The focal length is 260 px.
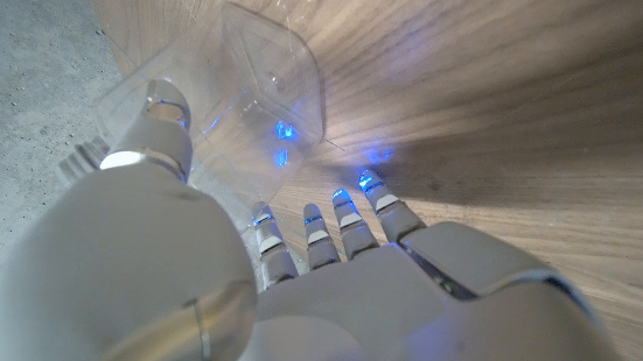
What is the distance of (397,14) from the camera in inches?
3.58

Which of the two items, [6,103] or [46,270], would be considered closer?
[46,270]

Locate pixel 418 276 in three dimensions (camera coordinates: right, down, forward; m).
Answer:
(0.023, 0.021, 0.062)

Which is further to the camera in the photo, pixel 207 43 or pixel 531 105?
pixel 207 43

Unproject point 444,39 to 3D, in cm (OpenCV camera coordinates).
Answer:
(3.9, -4.1, 8.7)

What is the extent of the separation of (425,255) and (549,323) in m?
0.026

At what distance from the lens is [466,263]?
0.206 feet

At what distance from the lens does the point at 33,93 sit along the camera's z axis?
504 mm

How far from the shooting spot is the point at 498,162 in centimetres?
10.2

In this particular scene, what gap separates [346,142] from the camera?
15.4 cm

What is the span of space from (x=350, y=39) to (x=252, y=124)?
0.257 ft

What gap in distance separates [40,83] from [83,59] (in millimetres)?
85

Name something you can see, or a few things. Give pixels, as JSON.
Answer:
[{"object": "jar", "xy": [273, 86]}]

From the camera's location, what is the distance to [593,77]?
71mm

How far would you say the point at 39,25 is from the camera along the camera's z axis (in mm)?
492

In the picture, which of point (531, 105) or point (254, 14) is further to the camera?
point (254, 14)

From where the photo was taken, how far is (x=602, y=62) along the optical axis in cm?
6.8

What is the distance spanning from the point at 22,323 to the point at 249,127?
130 mm
